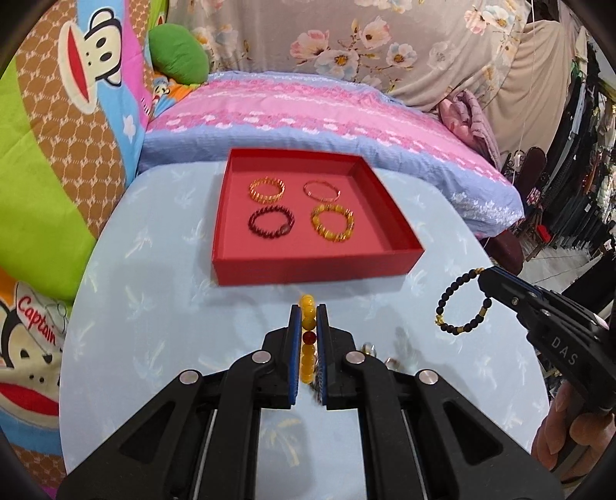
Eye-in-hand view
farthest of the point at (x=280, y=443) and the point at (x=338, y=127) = The point at (x=338, y=127)
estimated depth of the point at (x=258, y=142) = 449 millimeters
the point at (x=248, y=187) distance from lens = 368 millimeters
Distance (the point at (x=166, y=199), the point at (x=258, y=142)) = 226 millimeters
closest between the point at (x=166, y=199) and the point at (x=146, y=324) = The point at (x=146, y=324)
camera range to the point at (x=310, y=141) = 470 millimeters
